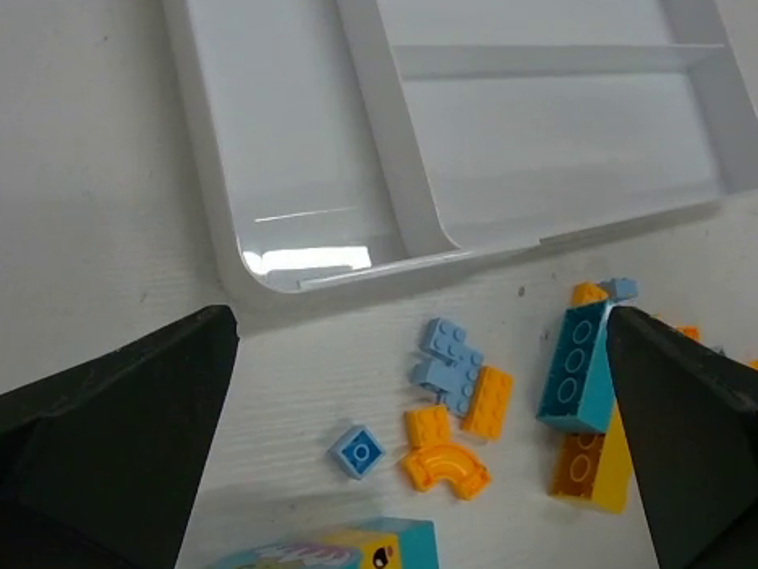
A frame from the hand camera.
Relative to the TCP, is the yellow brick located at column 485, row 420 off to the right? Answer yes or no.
Yes.
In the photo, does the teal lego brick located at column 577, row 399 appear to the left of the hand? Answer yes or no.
No.
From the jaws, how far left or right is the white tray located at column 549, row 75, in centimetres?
Right by 6.4cm.
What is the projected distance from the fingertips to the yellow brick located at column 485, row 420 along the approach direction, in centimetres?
Roughly 4.3cm.
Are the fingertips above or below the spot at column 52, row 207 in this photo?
Below.
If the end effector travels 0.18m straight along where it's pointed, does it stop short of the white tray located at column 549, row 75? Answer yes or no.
Yes.
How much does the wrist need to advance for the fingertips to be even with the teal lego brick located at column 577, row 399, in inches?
Roughly 2.1in.
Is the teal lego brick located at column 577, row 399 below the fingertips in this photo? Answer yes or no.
Yes.
